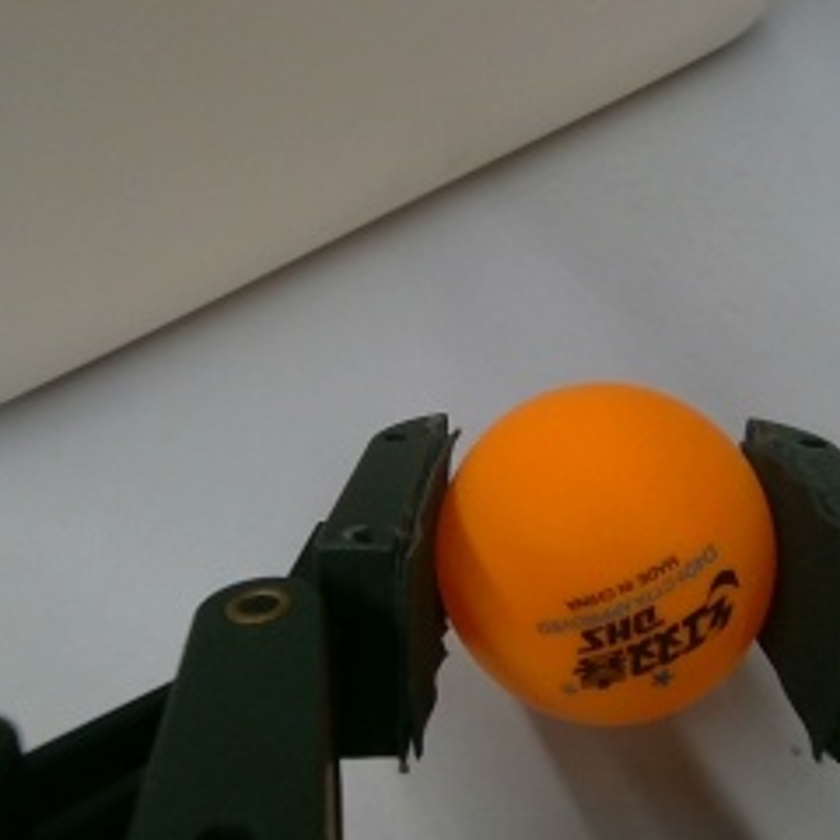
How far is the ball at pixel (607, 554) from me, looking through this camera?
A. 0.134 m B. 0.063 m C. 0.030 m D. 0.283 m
B
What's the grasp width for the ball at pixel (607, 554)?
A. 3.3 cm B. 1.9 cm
A
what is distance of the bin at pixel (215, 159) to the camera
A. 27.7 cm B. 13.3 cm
B
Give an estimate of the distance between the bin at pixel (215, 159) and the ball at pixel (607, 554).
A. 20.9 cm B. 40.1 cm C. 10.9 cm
C
